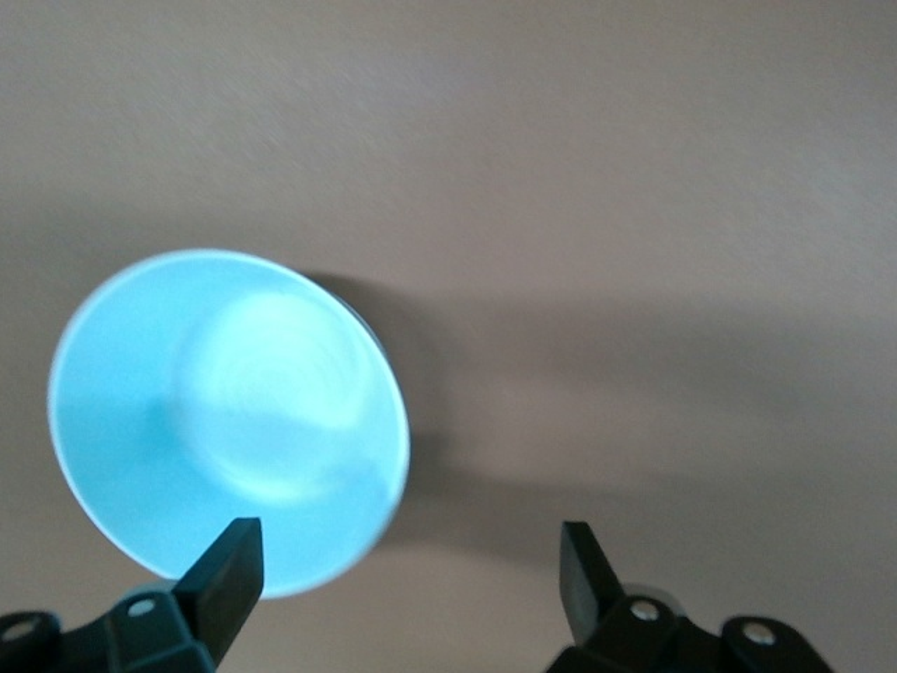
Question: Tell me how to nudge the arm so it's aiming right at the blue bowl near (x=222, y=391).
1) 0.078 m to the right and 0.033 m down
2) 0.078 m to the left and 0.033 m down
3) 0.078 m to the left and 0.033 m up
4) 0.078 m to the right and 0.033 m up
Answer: 3)

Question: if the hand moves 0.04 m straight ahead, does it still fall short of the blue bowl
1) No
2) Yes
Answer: 2)

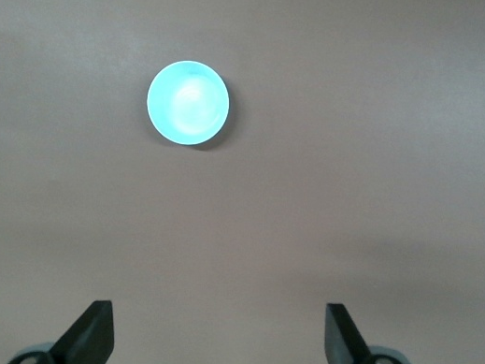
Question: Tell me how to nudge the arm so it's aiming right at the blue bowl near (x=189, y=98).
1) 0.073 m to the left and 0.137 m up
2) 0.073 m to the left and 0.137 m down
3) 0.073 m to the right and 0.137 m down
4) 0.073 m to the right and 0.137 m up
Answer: 1)

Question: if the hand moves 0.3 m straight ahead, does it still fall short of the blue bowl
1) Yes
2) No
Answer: 1)

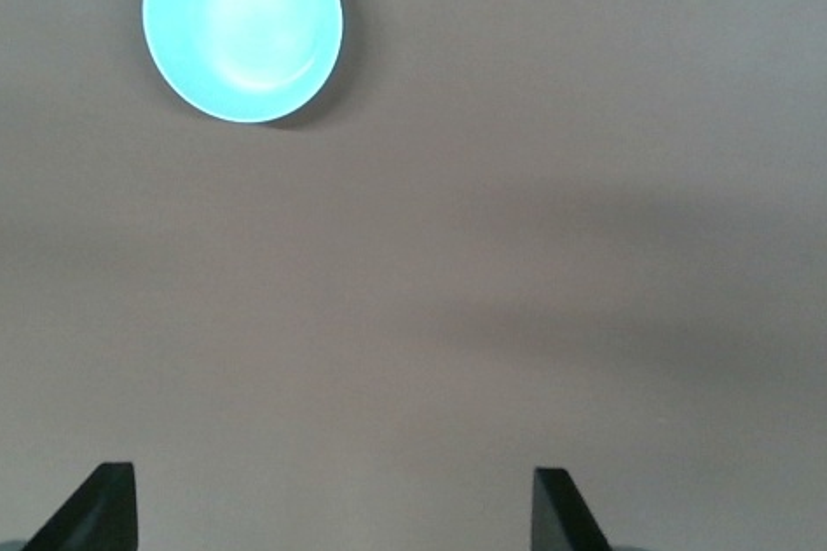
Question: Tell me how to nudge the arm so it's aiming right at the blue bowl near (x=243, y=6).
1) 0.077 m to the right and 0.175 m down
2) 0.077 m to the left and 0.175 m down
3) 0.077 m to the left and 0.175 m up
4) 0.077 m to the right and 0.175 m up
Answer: 3)

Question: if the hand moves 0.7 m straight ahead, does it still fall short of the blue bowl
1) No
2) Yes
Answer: 1)

